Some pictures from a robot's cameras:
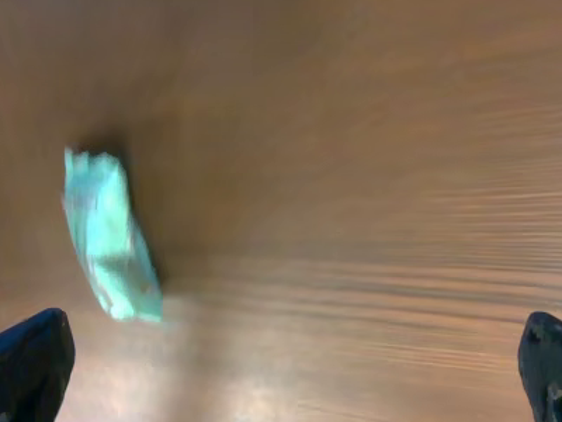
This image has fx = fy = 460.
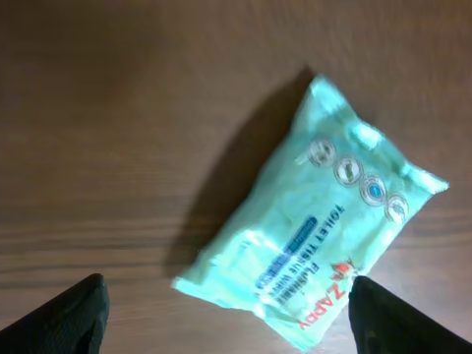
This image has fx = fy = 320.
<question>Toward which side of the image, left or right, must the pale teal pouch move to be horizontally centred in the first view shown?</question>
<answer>right</answer>
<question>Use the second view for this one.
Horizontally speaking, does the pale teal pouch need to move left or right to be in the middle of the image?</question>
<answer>left</answer>
